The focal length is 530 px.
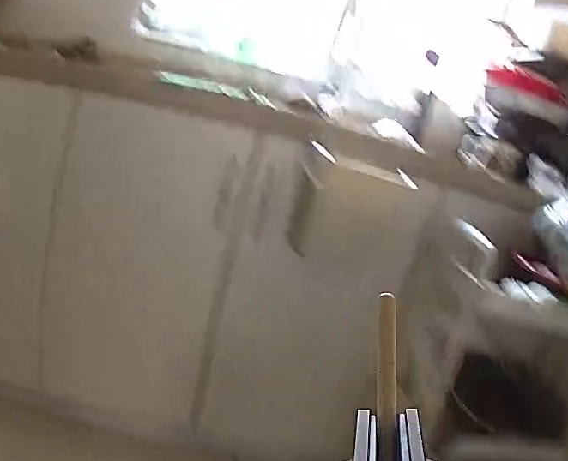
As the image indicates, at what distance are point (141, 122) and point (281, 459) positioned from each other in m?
0.783

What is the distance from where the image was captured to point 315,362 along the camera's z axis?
3.487 ft

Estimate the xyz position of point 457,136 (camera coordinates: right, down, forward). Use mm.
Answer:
(507, -289, 1499)

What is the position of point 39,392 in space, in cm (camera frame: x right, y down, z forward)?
(-56.7, 34.3, 106.8)

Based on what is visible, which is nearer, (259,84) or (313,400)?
(313,400)

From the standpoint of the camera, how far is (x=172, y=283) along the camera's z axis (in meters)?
1.015

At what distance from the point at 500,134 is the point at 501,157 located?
0.212 meters

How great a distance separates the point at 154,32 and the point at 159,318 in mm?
863

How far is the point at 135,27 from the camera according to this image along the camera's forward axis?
140.7 centimetres

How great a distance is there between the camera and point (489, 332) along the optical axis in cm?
101.6

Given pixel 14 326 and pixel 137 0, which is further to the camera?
pixel 137 0

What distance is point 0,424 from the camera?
100.5 cm

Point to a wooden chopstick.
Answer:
[383, 362]

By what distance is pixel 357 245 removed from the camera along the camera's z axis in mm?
889

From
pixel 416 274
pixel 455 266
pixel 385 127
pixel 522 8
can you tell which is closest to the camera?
pixel 455 266

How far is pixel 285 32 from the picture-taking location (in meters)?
1.469

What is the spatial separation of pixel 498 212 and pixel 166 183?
64.8cm

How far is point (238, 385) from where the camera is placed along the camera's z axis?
1073 mm
